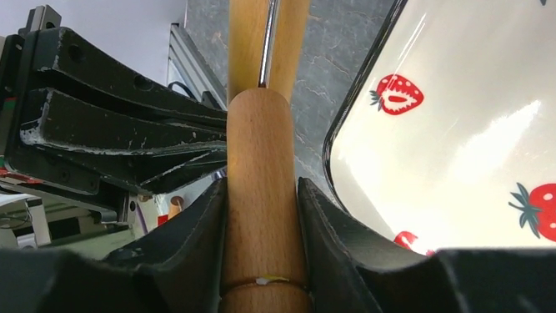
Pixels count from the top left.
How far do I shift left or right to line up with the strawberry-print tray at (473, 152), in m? About 0.130 metres to the right.
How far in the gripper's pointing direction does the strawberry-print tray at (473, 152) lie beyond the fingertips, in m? 0.056 metres forward.
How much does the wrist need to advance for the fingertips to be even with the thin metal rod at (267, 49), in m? 0.053 metres ahead.
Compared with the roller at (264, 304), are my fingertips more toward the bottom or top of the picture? The fingertips are closer to the top edge than the roller at (264, 304).
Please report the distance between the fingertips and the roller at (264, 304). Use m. roughly 0.061 metres
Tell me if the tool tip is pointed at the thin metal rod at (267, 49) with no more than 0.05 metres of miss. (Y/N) Y
